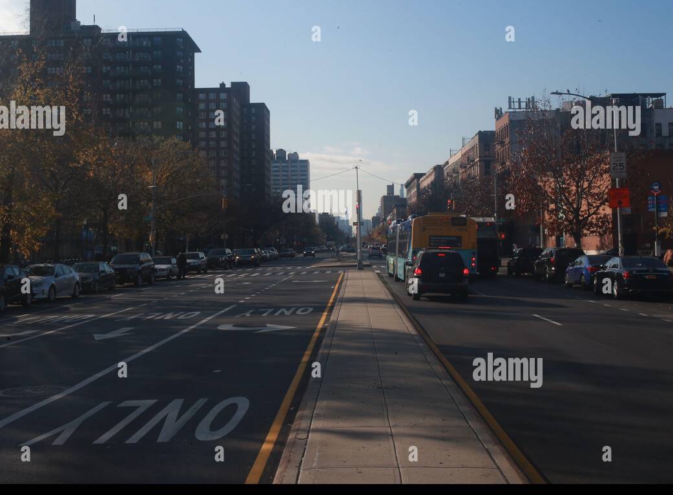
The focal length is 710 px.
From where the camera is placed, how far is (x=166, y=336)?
16.1 metres

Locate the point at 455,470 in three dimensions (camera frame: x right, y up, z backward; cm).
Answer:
(99, -185, -600)

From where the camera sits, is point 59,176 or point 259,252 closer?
point 59,176

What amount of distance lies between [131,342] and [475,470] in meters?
10.8

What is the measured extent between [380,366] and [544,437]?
4129 mm

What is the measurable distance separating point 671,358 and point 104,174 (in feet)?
143

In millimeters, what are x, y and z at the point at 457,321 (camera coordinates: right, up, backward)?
(3161, -1930, -18794)

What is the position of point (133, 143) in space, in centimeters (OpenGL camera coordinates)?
(-1849, 949, -6434)

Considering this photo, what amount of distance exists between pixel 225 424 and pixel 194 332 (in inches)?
356

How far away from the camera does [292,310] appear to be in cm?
2222

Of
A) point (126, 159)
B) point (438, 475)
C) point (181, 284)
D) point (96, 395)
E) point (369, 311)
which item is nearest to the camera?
point (438, 475)

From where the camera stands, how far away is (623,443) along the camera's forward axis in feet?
23.8

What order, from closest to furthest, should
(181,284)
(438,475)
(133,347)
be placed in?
(438,475) < (133,347) < (181,284)

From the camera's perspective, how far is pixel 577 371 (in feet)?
37.4

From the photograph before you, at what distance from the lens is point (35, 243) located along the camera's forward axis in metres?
33.4

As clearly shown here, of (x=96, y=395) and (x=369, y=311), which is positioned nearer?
(x=96, y=395)

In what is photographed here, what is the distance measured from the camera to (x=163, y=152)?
63.3 m

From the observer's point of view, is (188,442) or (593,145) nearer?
(188,442)

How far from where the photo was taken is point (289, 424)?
798cm

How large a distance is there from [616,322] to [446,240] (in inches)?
559

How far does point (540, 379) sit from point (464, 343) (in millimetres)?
3860

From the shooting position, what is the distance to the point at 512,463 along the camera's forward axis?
6.31 meters

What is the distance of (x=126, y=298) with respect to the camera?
2925 centimetres
